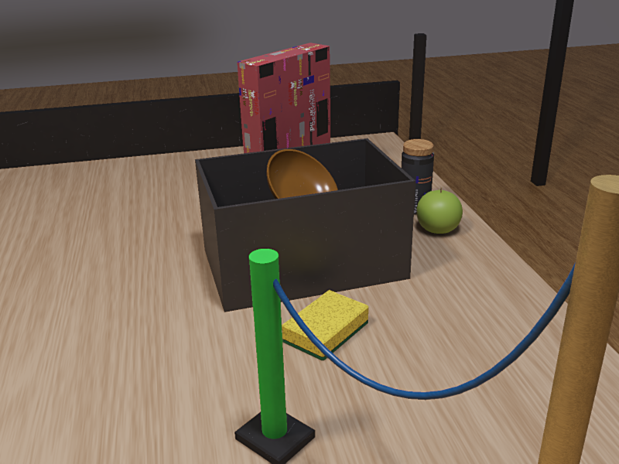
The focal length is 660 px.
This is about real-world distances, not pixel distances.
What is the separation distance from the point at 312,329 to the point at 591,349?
49.5cm

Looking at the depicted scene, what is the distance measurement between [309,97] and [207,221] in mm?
359

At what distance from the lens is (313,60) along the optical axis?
1.221 metres

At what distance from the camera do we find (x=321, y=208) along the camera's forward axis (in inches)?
37.58

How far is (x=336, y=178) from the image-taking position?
3.808 feet

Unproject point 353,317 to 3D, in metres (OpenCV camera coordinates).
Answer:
(0.060, 0.118, 0.914)

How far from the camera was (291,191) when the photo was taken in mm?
1031

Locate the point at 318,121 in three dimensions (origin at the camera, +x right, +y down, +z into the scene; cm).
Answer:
(1.7, -21.5, 128.2)

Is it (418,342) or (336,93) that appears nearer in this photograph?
(418,342)

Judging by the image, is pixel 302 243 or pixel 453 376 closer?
pixel 453 376

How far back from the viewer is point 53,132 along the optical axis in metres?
1.510

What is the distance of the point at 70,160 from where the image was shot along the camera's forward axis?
1547mm

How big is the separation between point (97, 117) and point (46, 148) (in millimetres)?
138

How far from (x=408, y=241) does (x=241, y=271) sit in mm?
263

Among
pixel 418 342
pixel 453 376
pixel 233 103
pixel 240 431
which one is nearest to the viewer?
pixel 240 431

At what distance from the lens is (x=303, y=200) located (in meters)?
0.941

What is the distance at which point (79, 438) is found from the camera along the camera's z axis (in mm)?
765

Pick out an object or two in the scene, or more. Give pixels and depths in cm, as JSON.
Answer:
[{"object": "bowl", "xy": [297, 175], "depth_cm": 105.7}, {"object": "sponge", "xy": [326, 323], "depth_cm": 90.2}]
